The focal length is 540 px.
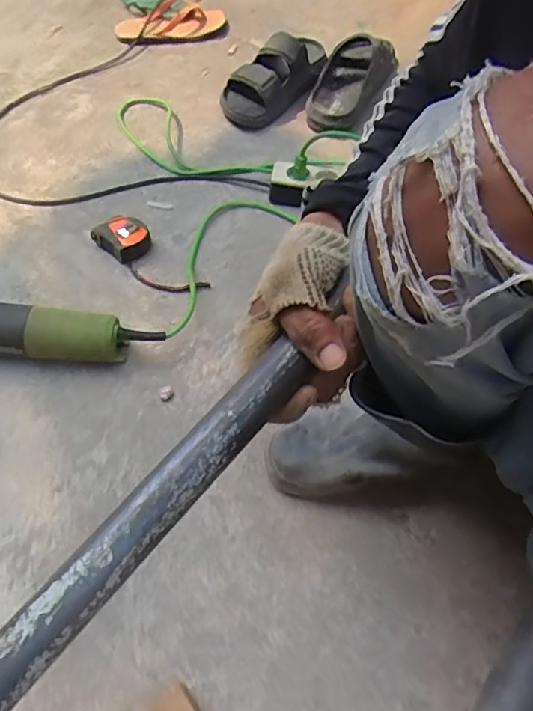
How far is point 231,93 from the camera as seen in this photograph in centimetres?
98.8

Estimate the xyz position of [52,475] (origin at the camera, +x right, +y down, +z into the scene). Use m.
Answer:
(-0.235, 0.132, 0.597)

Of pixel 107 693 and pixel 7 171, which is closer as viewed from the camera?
pixel 107 693

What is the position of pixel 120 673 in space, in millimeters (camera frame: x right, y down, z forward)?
(-136, 296, 504)

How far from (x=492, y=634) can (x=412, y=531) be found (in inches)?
4.66

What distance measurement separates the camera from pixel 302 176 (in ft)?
2.785

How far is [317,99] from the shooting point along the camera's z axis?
3.288 ft

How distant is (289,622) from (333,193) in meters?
0.403

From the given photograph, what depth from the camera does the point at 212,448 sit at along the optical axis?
0.302 metres

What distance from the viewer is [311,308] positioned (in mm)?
320

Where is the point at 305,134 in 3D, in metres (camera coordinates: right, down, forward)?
(0.070, -0.396, 0.969)

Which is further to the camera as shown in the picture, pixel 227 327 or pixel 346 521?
pixel 227 327

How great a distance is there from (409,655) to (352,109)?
0.878 meters

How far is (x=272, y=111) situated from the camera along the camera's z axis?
987 mm

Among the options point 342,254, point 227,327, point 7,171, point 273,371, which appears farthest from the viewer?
point 7,171

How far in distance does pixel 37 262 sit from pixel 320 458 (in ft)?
1.598

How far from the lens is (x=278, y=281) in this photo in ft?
1.084

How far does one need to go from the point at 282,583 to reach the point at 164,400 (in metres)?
0.249

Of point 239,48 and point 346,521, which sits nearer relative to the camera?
point 346,521

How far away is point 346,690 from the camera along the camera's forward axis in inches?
19.57

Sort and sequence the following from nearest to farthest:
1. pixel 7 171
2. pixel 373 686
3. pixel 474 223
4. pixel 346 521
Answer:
1. pixel 474 223
2. pixel 373 686
3. pixel 346 521
4. pixel 7 171

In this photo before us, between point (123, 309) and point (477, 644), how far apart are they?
0.563 metres

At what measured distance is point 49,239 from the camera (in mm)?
793
